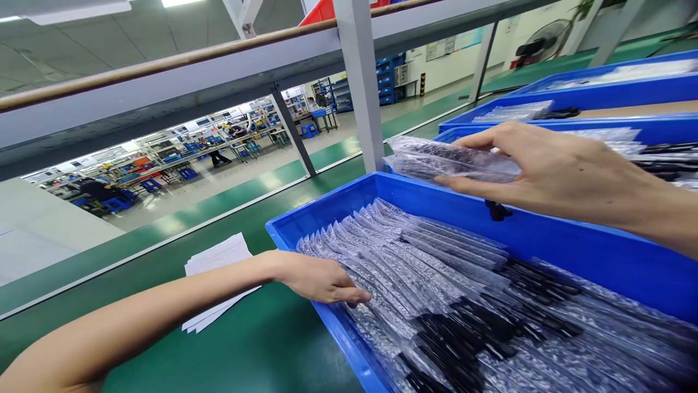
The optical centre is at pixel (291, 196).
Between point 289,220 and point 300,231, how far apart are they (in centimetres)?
6.7

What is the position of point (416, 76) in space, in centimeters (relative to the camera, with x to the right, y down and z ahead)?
(361.1, -457.3, 492.0)

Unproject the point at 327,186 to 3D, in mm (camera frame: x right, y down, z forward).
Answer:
(179, -64, 851)

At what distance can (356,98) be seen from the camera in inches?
15.04

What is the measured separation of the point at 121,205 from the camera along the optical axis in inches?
189.60

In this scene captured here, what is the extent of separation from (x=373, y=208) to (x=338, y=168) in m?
0.55

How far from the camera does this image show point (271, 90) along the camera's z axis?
66.7 cm

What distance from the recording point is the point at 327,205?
1.509ft

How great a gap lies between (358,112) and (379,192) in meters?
0.28

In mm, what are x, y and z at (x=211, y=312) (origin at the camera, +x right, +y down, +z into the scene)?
(-191, 373, 408)

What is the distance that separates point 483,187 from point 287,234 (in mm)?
370

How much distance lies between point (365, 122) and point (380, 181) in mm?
198

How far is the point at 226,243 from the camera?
25.40 inches

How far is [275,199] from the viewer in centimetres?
85.3

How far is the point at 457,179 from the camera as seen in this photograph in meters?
0.18

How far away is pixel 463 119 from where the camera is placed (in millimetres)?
660

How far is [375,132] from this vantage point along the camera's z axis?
421mm
